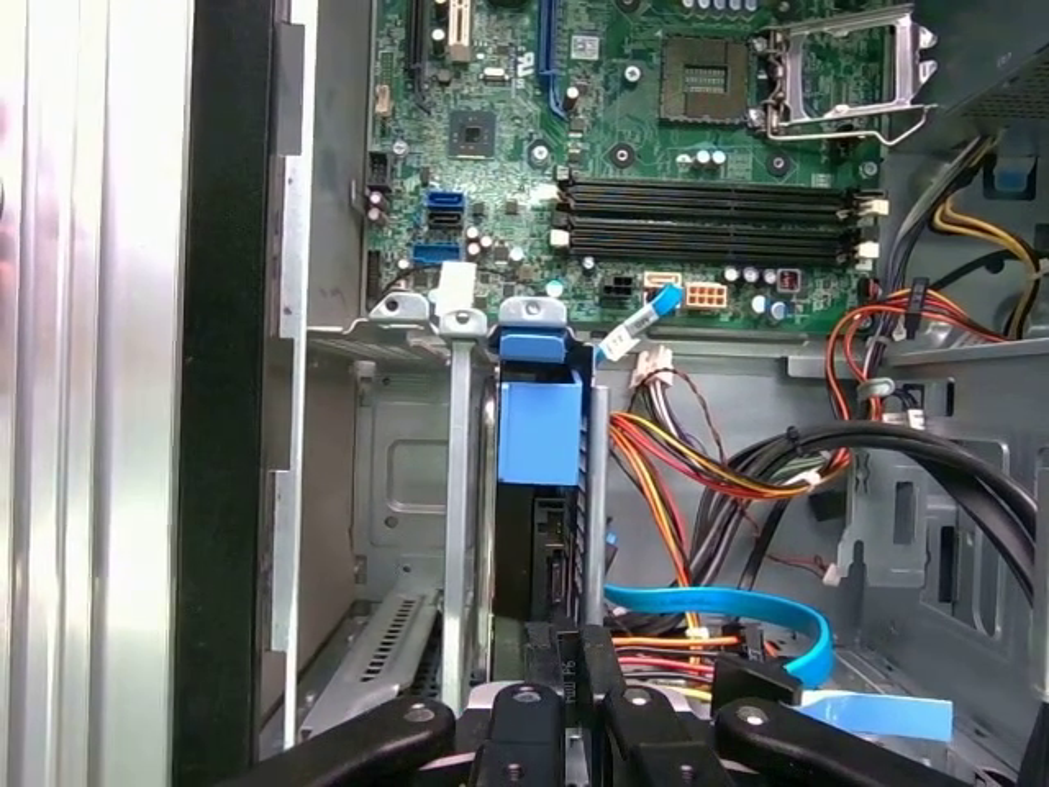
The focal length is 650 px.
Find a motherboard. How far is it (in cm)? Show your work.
Position in the image: (569, 146)
Edge pixels: (369, 167), (879, 167)
Size in pixels = 879 - 369 = 510 px
Real size ≈ 24.4 cm
Distance = focal length * real size / size in pixels = 650 * 24.4 / 510 = 31.1 cm
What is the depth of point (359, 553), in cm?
32.1
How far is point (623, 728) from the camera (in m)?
0.100
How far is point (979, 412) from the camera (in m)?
0.241
